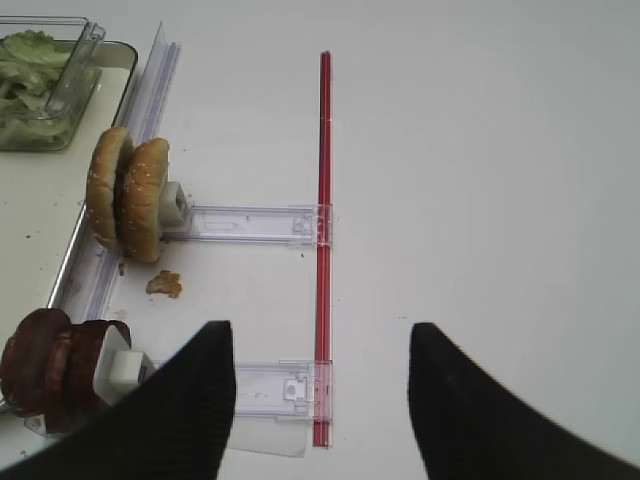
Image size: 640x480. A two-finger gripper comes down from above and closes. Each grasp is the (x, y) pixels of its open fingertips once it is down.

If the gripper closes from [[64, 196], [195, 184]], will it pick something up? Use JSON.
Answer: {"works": true}

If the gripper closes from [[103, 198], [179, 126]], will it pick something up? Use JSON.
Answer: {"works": false, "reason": "finger_hits_object"}

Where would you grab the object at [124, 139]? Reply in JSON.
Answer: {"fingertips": [[83, 167], [192, 199]]}

